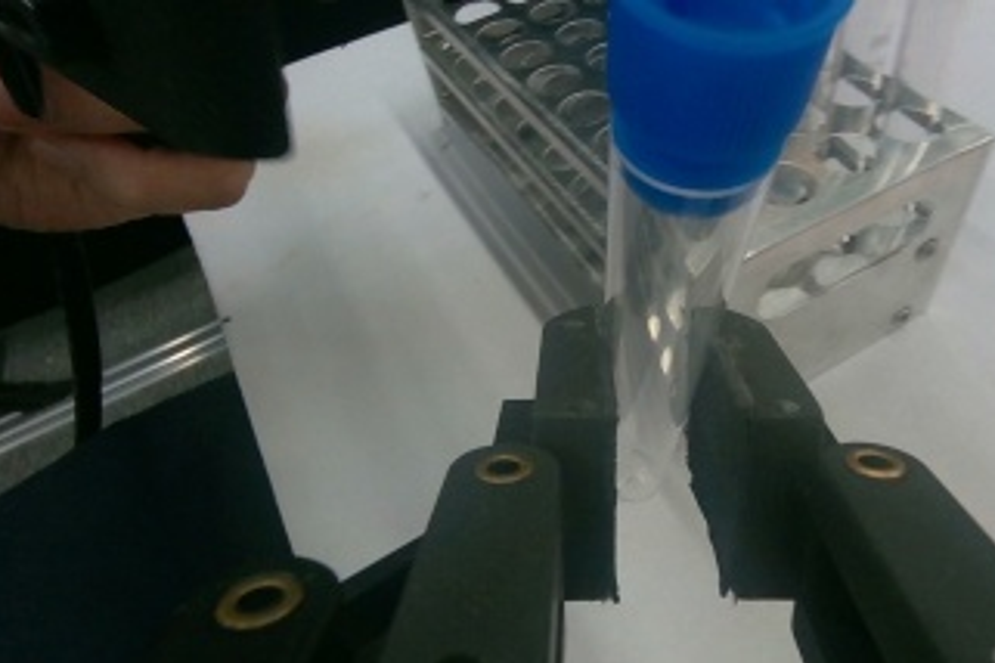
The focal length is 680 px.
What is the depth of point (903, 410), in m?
0.222
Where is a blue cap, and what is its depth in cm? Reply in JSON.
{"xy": [717, 60], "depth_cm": 4.9}
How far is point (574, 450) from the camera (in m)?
0.079
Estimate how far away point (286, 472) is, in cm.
23.5
